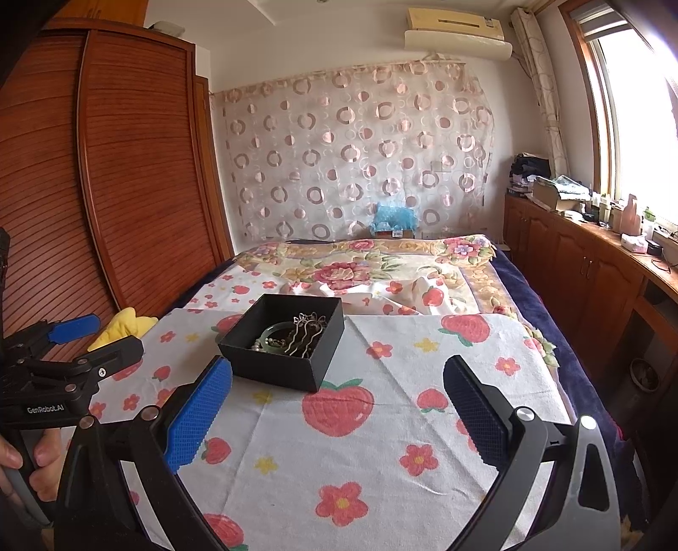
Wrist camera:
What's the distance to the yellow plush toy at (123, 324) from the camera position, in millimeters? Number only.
527
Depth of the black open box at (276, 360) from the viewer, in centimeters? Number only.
27.3
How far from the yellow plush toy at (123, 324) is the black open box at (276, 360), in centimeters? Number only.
57.4
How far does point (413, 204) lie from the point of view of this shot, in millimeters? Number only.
1990
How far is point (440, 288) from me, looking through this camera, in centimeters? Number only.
79.9
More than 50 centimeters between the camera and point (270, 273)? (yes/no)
Yes.
